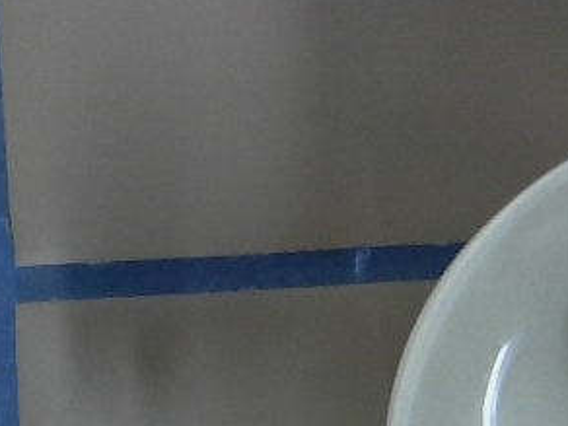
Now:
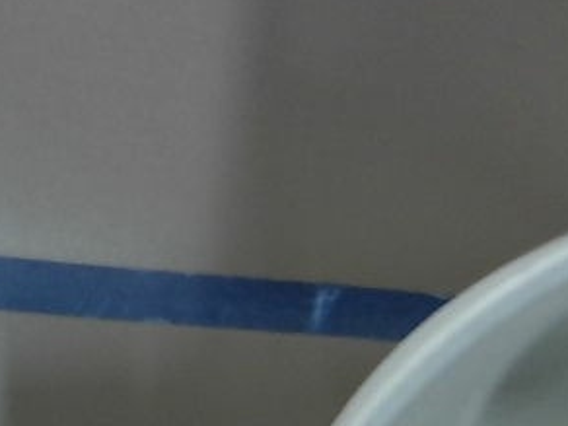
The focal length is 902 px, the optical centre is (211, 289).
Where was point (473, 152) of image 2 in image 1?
[448, 142]
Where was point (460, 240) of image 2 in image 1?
[450, 203]
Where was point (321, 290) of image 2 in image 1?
[358, 252]
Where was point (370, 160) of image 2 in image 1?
[378, 158]
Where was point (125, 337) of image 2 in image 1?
[230, 303]
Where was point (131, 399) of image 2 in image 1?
[240, 345]
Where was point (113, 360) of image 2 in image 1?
[224, 320]
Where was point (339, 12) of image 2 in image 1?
[340, 65]
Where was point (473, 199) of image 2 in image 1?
[454, 174]
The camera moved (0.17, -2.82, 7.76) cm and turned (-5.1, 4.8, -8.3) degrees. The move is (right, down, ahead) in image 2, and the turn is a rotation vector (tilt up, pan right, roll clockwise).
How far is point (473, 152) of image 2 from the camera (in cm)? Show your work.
In image 1: (448, 142)
Lens distortion: small
Without the rotation = (448, 142) rotated by (5.1, -4.8, 8.3) degrees = (397, 93)
Shift in x = 397 - 473 = -76 px
Pixels from centre = 397 - 211 = 186 px
Depth = (focal length * move right - pixels from centre * move ahead) / shift = (902 * 0.17 - 186 * 7.76) / (-76) = (153.34 - 1443.36) / (-76) = -1290.02 / (-76) = 17.0 cm
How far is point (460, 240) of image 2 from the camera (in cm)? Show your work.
In image 1: (450, 203)
Lens distortion: small
Without the rotation = (450, 203) rotated by (5.1, -4.8, 8.3) degrees = (389, 154)
Shift in y = 154 - 240 = -86 px
Pixels from centre = 154 - 289 = -135 px
Depth = (focal length * move down - pixels from centre * move ahead) / shift = (902 * (-2.82) - (-135) * 7.76) / (-86) = (-2543.64 - (-1047.6)) / (-86) = -1496.04 / (-86) = 17.4 cm
